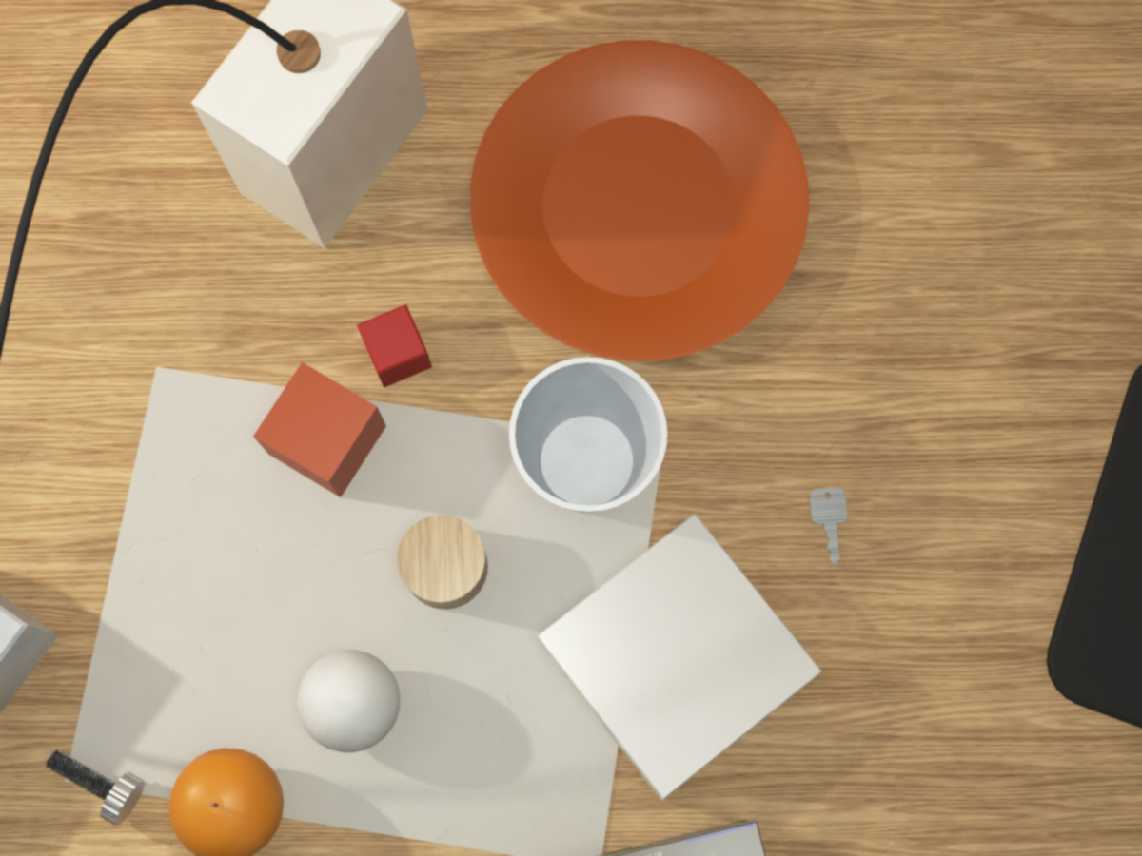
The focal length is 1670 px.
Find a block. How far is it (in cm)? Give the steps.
Location: (394, 345)
Opposite edges: (381, 315), (408, 377)
Apparent span = sqrt((408 - 381)^2 + (377 - 315)^2) = 68 px
Real span: about 4.0 cm
Distance = focal length * real span / apparent span = 1670 * 4.0 / 68 = 98.2 cm
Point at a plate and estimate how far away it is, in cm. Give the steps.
Location: (639, 200)
Opposite edges: (470, 200), (808, 200)
Apparent span = 808 - 470 = 338 px
Real span: about 20.4 cm
Distance = focal length * real span / apparent span = 1670 * 20.4 / 338 = 100.8 cm
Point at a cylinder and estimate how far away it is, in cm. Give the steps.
Location: (443, 561)
Opposite edges: (421, 519), (463, 604)
Apparent span = sqrt((463 - 421)^2 + (604 - 519)^2) = 95 px
Real span: about 5.3 cm
Distance = focal length * real span / apparent span = 1670 * 5.3 / 95 = 93.2 cm
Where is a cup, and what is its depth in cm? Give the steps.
Location: (588, 434)
Opposite edges: (524, 391), (653, 477)
Apparent span = sqrt((653 - 524)^2 + (477 - 391)^2) = 155 px
Real span: about 8.5 cm
Distance = focal length * real span / apparent span = 1670 * 8.5 / 155 = 91.6 cm
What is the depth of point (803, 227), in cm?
100.4
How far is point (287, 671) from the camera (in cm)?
96.2
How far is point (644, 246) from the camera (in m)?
1.015
